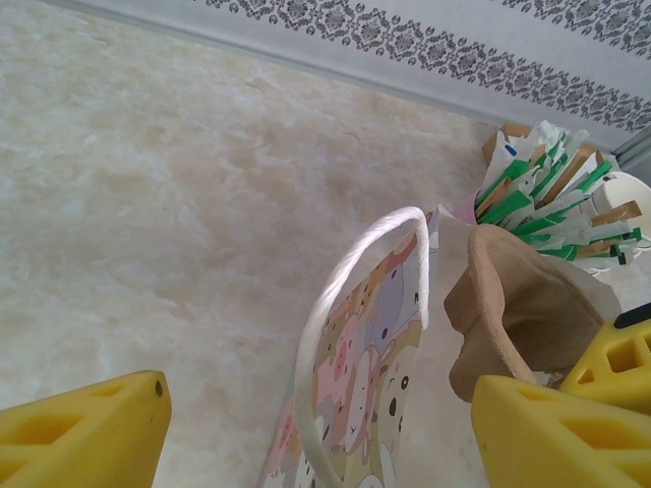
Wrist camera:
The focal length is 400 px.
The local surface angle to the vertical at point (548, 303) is 28 deg.
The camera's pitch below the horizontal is 56 deg.
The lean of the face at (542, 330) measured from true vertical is 33 deg.
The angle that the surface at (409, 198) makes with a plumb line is 90 deg.
